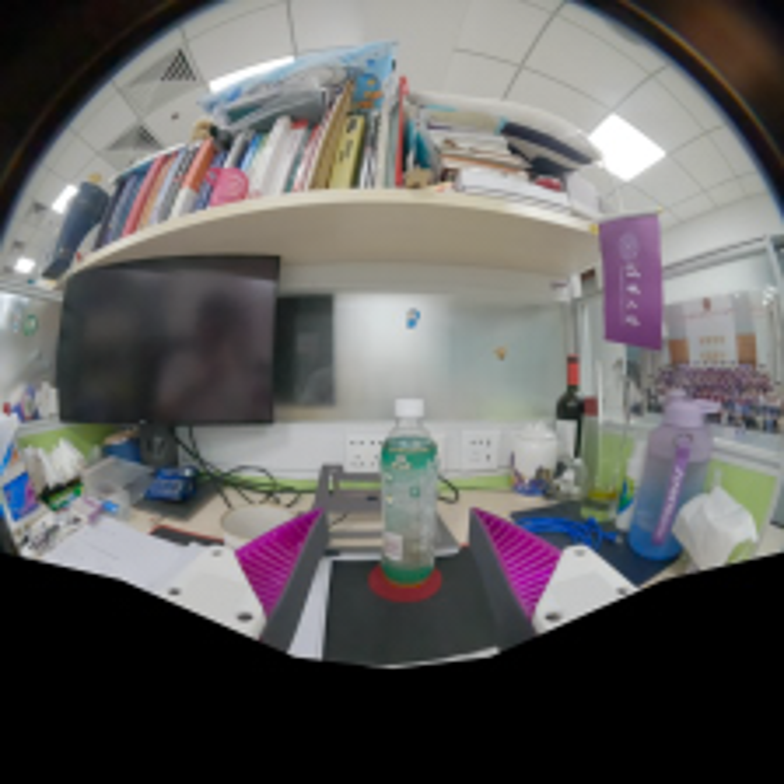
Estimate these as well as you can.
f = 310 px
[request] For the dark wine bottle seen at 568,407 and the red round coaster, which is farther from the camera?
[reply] dark wine bottle
